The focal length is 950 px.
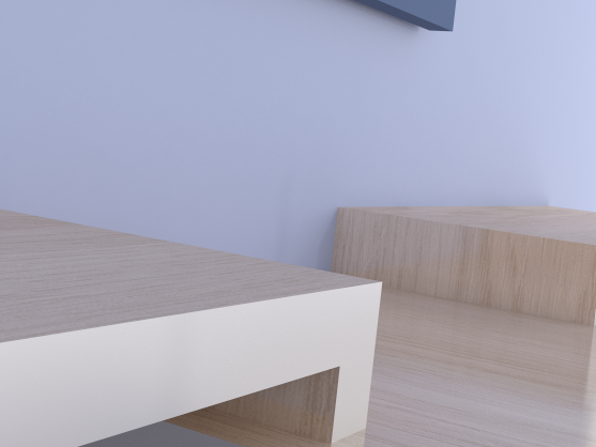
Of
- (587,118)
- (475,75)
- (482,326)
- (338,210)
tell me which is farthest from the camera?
(587,118)

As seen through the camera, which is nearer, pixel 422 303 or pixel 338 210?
pixel 422 303

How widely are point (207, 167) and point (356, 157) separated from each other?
17.7 inches

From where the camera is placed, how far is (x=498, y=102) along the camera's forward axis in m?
2.30

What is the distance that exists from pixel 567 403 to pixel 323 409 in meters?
0.32

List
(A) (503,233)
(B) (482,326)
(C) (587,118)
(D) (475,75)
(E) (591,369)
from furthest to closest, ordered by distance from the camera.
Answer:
(C) (587,118) > (D) (475,75) > (A) (503,233) > (B) (482,326) > (E) (591,369)

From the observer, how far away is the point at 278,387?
30.3 inches

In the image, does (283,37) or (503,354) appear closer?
(503,354)

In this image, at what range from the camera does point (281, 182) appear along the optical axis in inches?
59.2

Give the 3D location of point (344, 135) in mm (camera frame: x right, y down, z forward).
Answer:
(81, -155, 1658)

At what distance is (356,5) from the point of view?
1.63 metres

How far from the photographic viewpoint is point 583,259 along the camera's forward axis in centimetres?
146

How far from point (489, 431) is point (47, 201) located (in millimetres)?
554

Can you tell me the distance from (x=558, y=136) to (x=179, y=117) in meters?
1.78

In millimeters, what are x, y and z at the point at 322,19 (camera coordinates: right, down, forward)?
(41, -335, 1541)

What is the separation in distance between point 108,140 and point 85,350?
69 cm

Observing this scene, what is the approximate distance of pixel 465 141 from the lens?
216cm

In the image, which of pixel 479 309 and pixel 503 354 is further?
pixel 479 309

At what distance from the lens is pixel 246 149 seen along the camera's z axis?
141cm

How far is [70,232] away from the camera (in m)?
0.88

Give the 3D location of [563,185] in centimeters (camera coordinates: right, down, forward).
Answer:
(81, -12, 289)

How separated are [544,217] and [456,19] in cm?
48

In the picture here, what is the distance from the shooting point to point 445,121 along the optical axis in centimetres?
204
